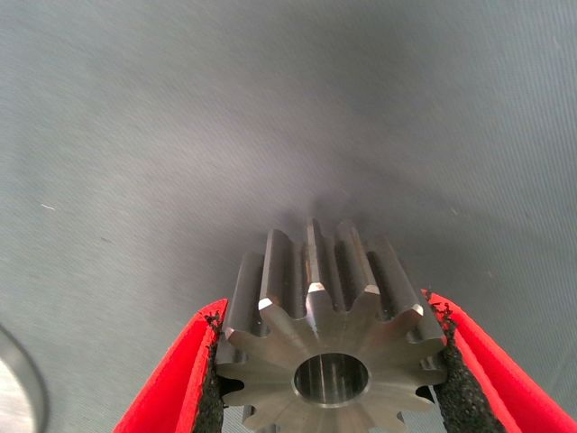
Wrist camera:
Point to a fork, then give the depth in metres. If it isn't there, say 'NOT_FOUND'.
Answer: NOT_FOUND
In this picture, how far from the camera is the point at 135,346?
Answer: Roughly 0.127 m.
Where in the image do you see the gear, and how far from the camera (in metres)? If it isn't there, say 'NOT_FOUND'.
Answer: 311,271, 0.070 m
